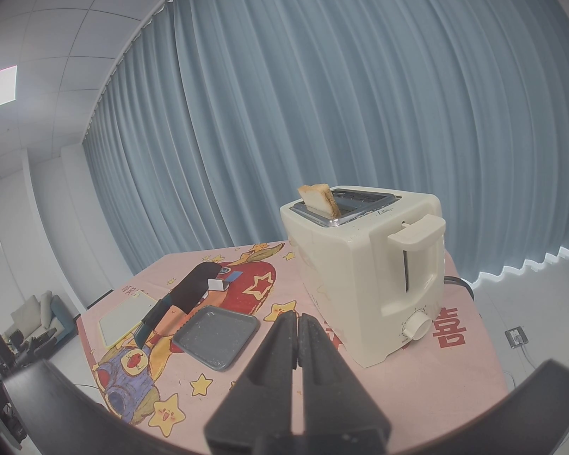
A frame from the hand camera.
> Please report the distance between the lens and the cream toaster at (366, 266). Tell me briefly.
The cream toaster at (366, 266) has a depth from the camera of 12.8 cm.
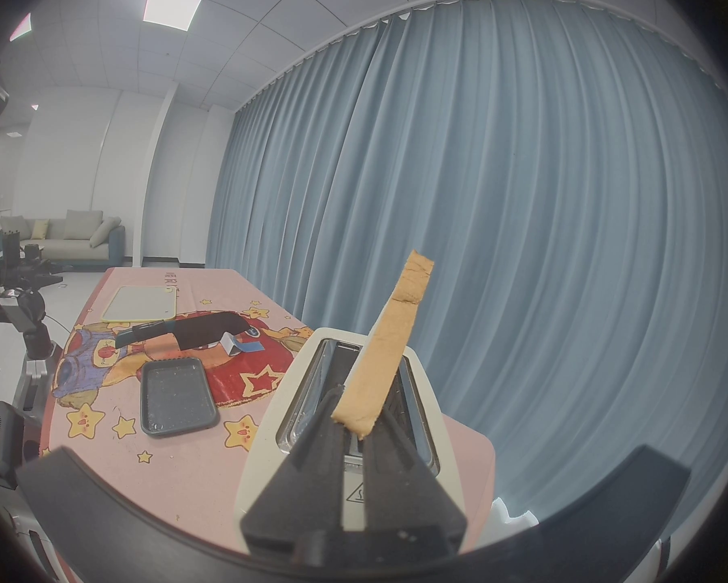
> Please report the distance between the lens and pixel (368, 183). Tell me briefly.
Pixel (368, 183) has a depth from the camera of 103.8 cm.
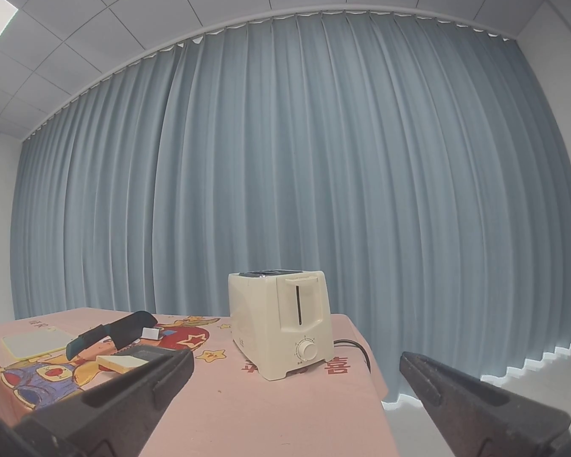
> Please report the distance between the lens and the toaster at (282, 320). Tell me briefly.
The toaster at (282, 320) has a depth from the camera of 31.8 cm.
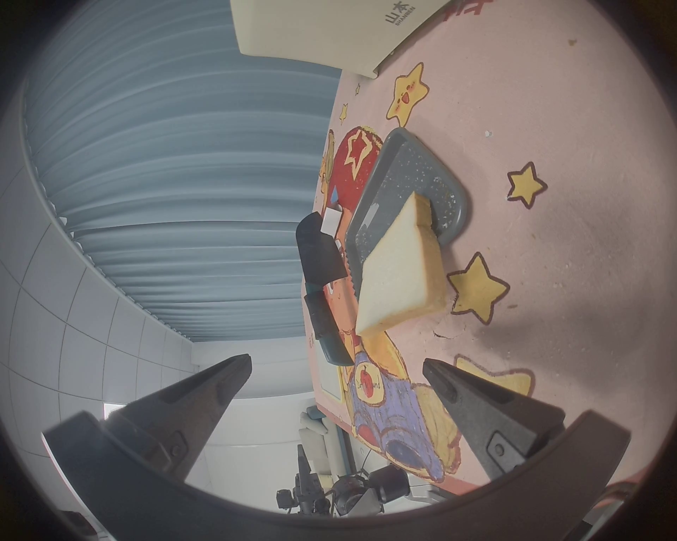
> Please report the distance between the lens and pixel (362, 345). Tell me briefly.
Pixel (362, 345) has a depth from the camera of 22.9 cm.
